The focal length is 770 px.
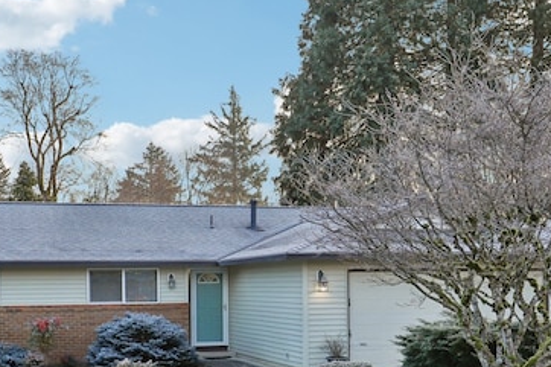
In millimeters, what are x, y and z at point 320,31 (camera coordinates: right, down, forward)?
(1529, -5220, 26765)

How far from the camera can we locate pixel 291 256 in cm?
1399

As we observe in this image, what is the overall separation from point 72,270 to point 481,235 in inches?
463

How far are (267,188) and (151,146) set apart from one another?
662cm

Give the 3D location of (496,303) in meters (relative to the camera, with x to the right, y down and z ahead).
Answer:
(2.05, 1.12, 7.16)

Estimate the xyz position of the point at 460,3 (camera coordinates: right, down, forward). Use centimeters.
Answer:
(592, -575, 2526)

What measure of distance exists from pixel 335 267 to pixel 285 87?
55.5 feet

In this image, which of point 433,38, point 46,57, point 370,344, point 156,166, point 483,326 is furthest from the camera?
point 156,166

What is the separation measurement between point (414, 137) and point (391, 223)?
33.7 inches

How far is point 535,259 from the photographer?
23.1 ft

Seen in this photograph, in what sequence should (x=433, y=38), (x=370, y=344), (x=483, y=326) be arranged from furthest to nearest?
(x=433, y=38), (x=370, y=344), (x=483, y=326)

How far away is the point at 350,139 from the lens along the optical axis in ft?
80.9

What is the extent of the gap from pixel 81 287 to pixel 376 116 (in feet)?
34.8

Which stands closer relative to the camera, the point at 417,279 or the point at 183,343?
the point at 417,279

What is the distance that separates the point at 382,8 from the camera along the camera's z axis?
2562 cm

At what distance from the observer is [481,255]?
7070 millimetres

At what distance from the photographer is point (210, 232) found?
19546 millimetres

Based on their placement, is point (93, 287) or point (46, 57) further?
point (46, 57)

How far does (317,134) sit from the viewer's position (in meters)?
26.9

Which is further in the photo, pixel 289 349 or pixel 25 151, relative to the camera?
pixel 25 151

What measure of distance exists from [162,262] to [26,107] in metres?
17.5

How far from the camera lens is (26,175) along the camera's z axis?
1162 inches

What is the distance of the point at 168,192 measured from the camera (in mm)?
40082
